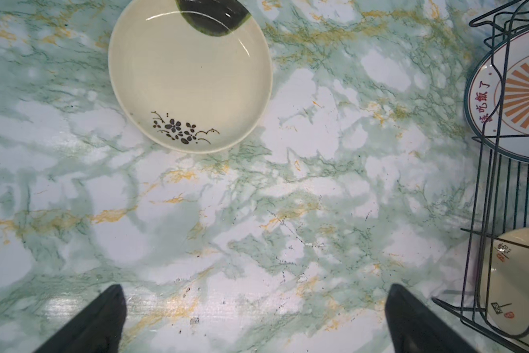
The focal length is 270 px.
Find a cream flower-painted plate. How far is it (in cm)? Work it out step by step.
Location: (188, 51)
Opposite edges: (109, 67), (271, 67)
Apparent span = 271 - 109 = 162 px
True span ≈ 15.2 cm
Depth = focal length × true span / apparent span = 270 × 15.2 / 162 = 25.3 cm
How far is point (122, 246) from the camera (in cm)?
24.3
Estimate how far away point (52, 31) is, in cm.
22.7
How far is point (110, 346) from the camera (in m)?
0.089
